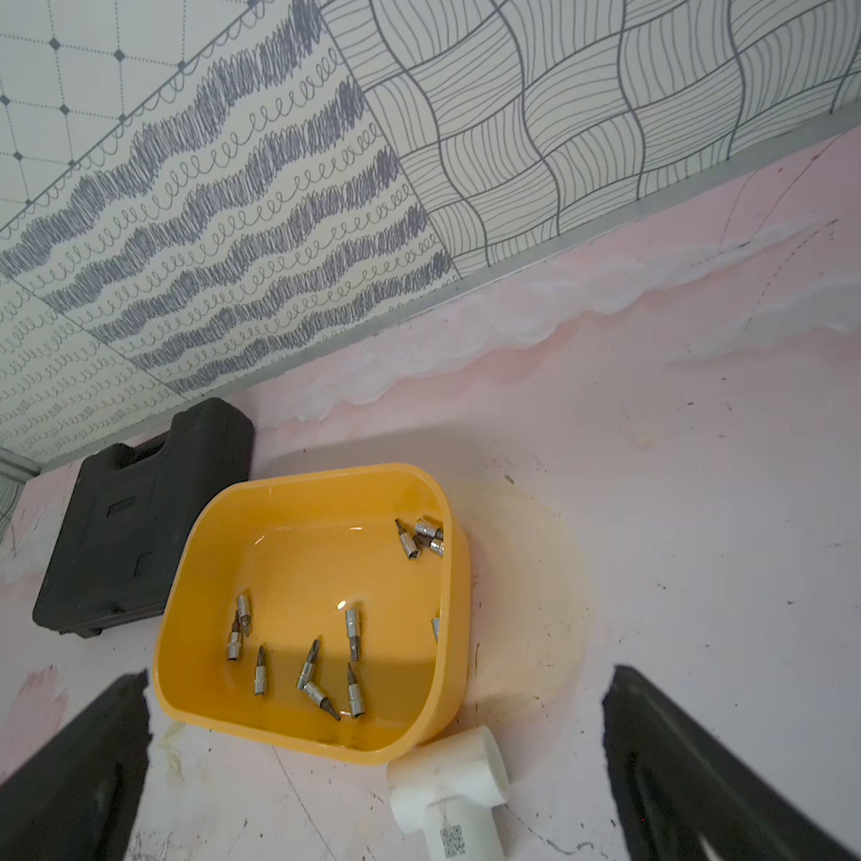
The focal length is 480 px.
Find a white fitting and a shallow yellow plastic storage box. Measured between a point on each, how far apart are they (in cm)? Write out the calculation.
White fitting: pixel (445, 784), depth ≈ 25.5 cm
Shallow yellow plastic storage box: pixel (298, 539), depth ≈ 42.8 cm
Offset in the image plane ≈ 13.2 cm
Depth offset = 42.8 - 25.5 = 17.3 cm
Straight-line distance = √(offset in the image plane² + depth offset²) = √(13.2² + 17.3²) = 21.8 cm
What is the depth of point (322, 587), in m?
0.393
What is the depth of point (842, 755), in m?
0.212
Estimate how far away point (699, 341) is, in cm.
32.6
